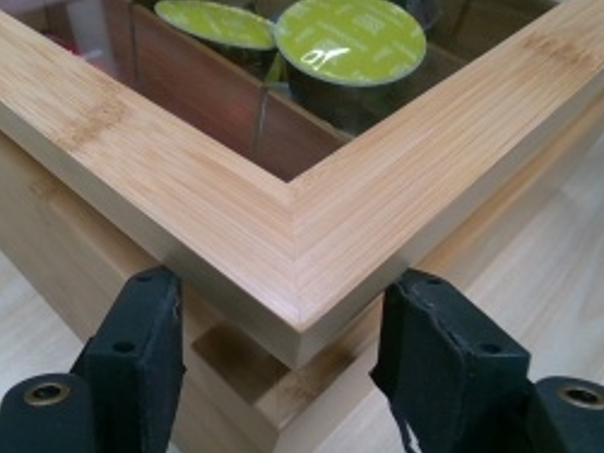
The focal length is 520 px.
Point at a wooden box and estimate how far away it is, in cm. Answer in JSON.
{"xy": [104, 191], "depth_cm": 9.6}
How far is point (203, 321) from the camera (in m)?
0.10
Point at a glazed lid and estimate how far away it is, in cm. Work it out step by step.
Pixel: (347, 34)
Edge pixels: (277, 40), (424, 40)
Apparent span = 424 - 277 = 147 px
True span ≈ 5.2 cm
Distance = focal length * true span / apparent span = 520 * 5.2 / 147 = 18.4 cm
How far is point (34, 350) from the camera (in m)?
0.19
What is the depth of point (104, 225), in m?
0.11
